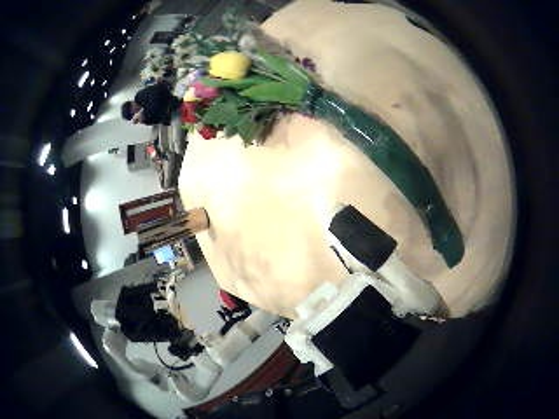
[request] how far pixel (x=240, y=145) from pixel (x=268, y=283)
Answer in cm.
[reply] About 40.2 cm apart.
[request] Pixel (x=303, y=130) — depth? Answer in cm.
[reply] I'd estimate 18.9 cm.
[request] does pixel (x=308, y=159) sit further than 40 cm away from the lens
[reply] No.
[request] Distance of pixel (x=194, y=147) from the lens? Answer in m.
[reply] Looks like 0.481 m.
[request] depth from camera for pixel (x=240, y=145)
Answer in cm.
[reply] 29.2 cm.
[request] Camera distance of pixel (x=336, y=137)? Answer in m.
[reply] The camera is 0.161 m from pixel (x=336, y=137).
